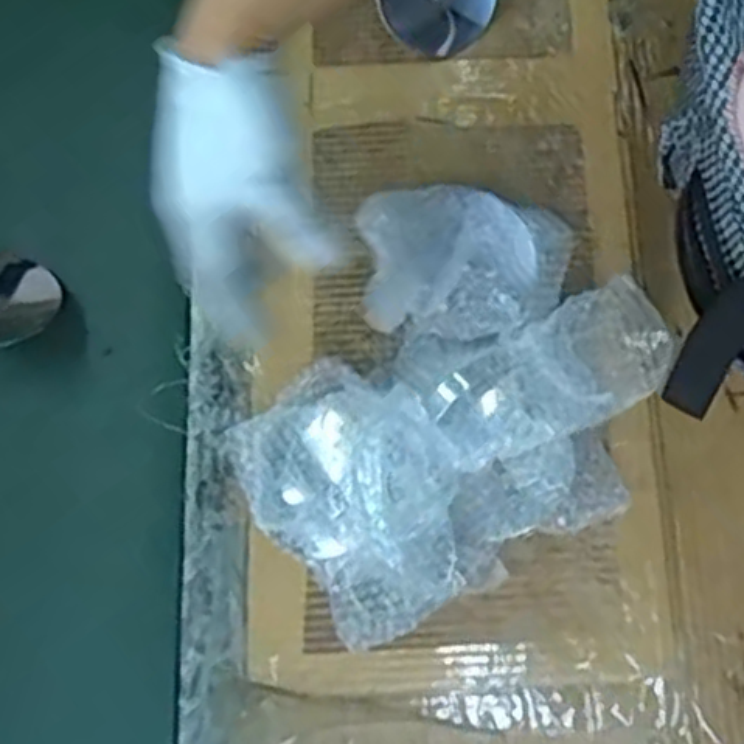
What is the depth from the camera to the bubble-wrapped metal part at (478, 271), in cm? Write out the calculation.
Opposite edges: (360, 237), (576, 237)
Actual size parallel to the image plane ≈ 13.1 cm
Apparent size = 576 − 360 = 216 px
Focal length ≈ 960 px
Depth = focal length × actual size / apparent size = 960 × 13.1 / 216 = 58.2 cm
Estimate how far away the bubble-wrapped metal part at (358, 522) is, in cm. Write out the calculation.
Opposite edges: (283, 389), (446, 602)
Actual size parallel to the image plane ≈ 15.0 cm
Apparent size = √((446 − 283)² + (602 − 389)²) = 268 px
Depth = focal length × actual size / apparent size = 960 × 15.0 / 268 = 53.7 cm
